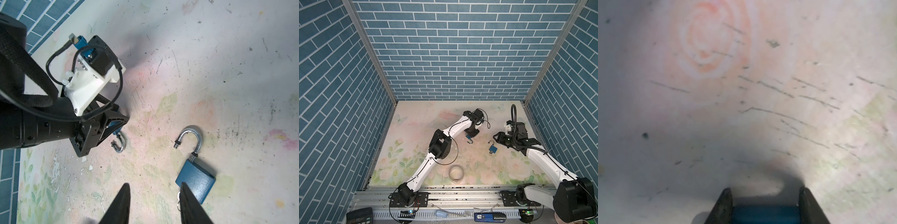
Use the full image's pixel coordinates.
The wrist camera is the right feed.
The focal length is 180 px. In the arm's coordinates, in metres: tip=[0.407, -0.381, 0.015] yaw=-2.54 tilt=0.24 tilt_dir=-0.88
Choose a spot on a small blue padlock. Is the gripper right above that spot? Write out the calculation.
Small blue padlock: pixel (764, 221)
Spot straight below the gripper: (763, 193)
Offset right in the picture ≈ 0.000 m
Offset up in the picture ≈ -0.005 m
Picture right, in the arm's axes = (cos(yaw), sin(yaw)) = (cos(-2.54), sin(-2.54)) = (-0.824, -0.566)
Picture up, in the arm's axes = (-sin(yaw), cos(yaw)) = (0.566, -0.824)
Move = offset right × picture right + offset up × picture up = 0.000 × (-0.824, -0.566) + (-0.005) × (0.566, -0.824) = (-0.003, 0.004) m
New position = tip + move = (0.407, -0.381) + (-0.003, 0.004) = (0.404, -0.377) m
Length of the move = √((-0.003)² + 0.004²) = 0.005 m
Lined up (within 0.02 m)? 0.005 < 0.02, so yes
